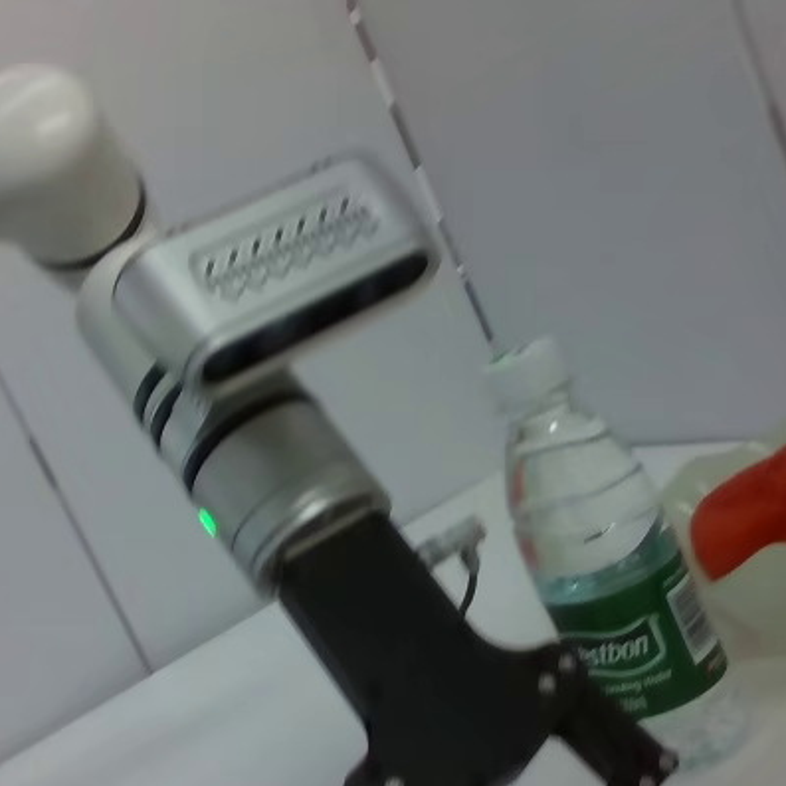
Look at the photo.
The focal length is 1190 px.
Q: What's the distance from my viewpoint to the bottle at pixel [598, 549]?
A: about 46 cm
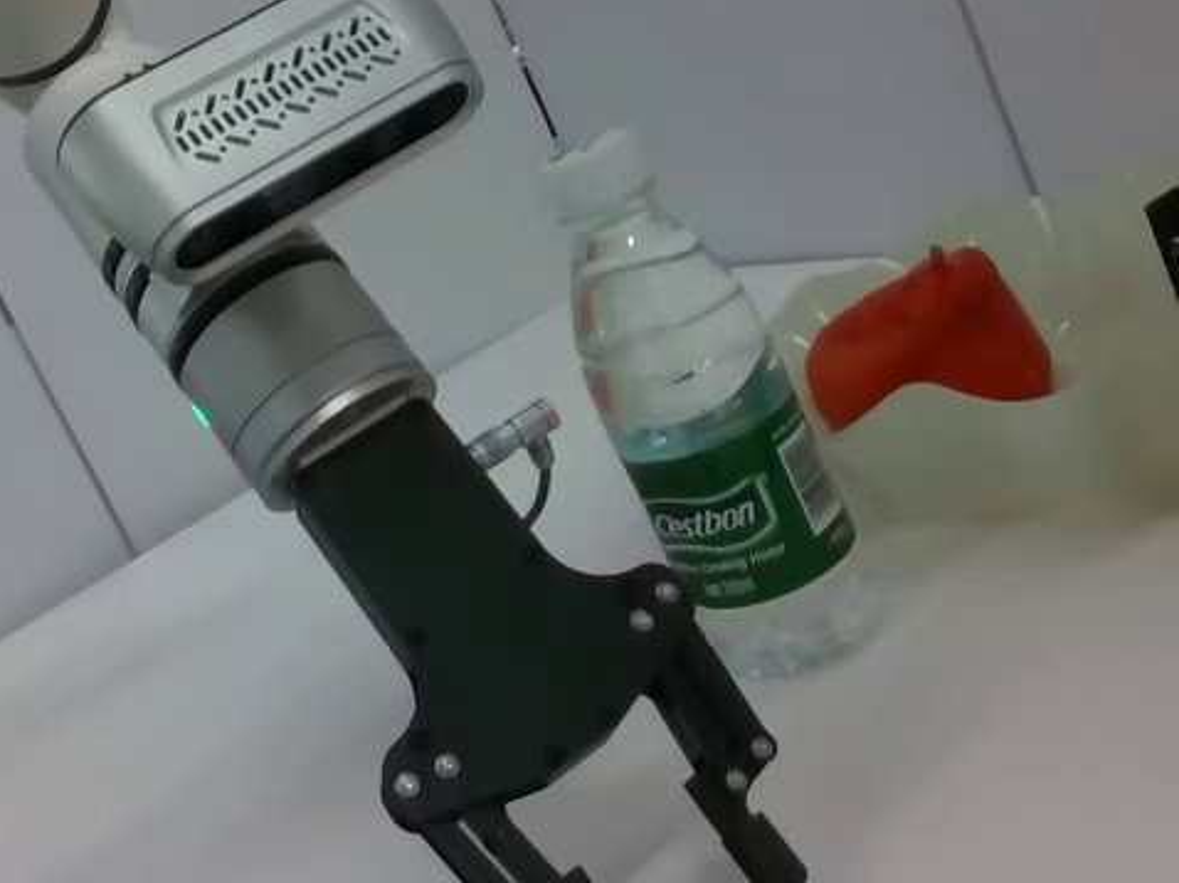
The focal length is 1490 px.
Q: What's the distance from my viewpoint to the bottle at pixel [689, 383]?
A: about 46 cm
